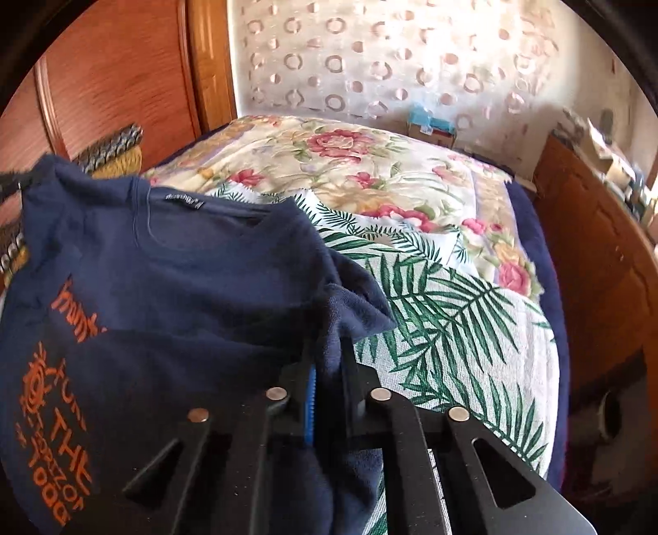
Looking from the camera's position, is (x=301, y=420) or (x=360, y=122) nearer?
(x=301, y=420)

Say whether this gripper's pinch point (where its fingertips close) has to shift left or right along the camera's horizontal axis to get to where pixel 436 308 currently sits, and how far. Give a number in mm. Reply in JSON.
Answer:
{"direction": "right", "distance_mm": 58}

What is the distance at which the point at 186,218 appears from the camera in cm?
17.3

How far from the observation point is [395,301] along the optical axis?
12.9cm

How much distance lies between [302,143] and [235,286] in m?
0.90

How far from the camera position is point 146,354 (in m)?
0.11

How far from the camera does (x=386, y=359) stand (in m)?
0.11

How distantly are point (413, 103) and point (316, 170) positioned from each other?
3.834ft

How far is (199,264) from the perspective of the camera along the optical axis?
0.14 m

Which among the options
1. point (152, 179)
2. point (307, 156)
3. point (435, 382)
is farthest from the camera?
point (307, 156)

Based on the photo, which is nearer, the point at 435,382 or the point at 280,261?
the point at 435,382

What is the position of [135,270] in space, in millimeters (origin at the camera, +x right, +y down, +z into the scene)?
(-135, -8, 144)

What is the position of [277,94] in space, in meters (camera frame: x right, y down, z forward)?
(-0.365, -1.397, 1.507)

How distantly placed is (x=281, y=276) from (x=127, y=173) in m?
0.31

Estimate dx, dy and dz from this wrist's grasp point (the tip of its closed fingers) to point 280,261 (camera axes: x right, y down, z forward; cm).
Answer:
(-2.6, -4.8, 0.7)

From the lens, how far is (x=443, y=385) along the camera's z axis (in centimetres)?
10.5

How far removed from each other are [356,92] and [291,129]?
31.67 inches

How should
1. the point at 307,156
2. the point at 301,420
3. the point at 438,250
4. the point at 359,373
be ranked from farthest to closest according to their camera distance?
the point at 307,156, the point at 438,250, the point at 359,373, the point at 301,420

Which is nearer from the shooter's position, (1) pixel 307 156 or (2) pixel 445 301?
(2) pixel 445 301

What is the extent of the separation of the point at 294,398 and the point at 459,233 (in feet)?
1.40

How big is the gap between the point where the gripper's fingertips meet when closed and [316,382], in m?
0.04

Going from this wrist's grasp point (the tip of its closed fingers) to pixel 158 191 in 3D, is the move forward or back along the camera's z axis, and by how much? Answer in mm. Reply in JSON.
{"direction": "forward", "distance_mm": 66}

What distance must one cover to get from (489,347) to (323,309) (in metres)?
0.09

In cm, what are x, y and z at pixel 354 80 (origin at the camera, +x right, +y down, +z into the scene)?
(18.4, -132.4, 129.0)

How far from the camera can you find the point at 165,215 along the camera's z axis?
0.585 ft

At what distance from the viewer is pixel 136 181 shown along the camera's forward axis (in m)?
0.19

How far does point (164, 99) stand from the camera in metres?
0.69
